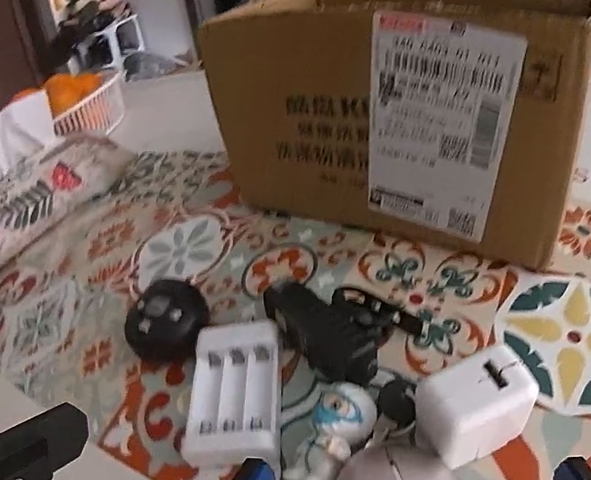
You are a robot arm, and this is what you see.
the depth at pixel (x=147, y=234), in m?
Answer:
0.370 metres
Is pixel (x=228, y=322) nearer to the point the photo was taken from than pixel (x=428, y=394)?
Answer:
no
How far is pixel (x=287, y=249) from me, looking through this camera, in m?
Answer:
0.309 metres
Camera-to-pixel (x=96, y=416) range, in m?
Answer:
0.238 metres
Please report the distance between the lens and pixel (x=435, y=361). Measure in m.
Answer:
0.211 metres
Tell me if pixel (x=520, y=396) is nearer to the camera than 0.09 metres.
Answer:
no
